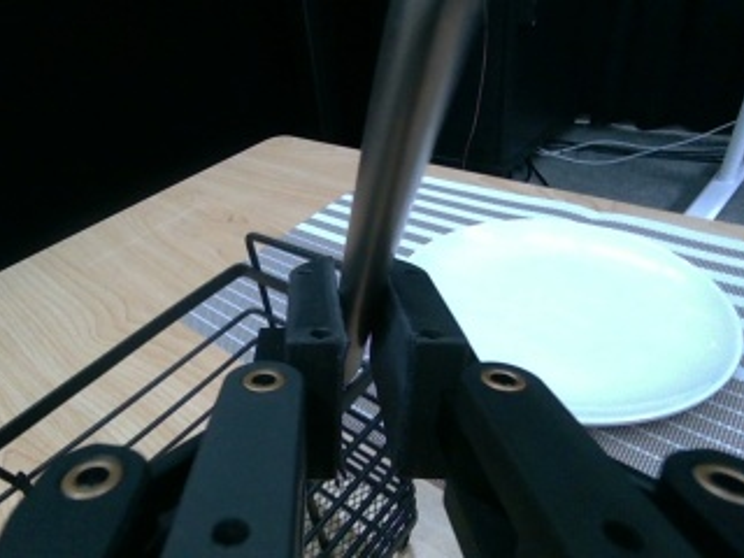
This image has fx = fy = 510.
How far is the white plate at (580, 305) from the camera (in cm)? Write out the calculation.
Real span ≈ 19.8 cm
Opposite edges: (459, 230), (713, 393)
Apparent span = sqrt((713 - 459)^2 + (393 - 230)^2) = 302 px
Distance = focal length * real span / apparent span = 510 * 19.8 / 302 = 33.4 cm
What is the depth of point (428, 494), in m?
0.25
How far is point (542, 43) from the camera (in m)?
1.51
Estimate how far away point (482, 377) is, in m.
0.07
